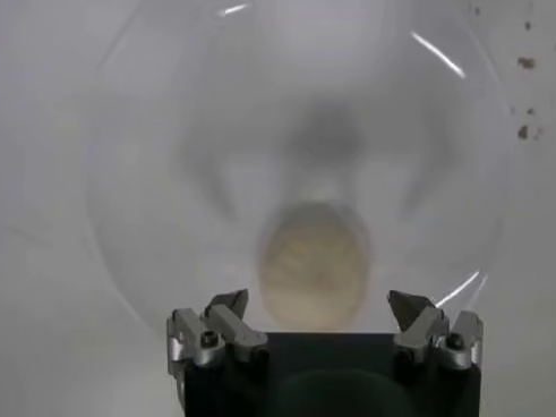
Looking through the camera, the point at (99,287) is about 0.295m away.
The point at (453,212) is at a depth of 0.290m.
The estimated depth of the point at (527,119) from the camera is 0.290m.
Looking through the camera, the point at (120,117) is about 0.273m away.
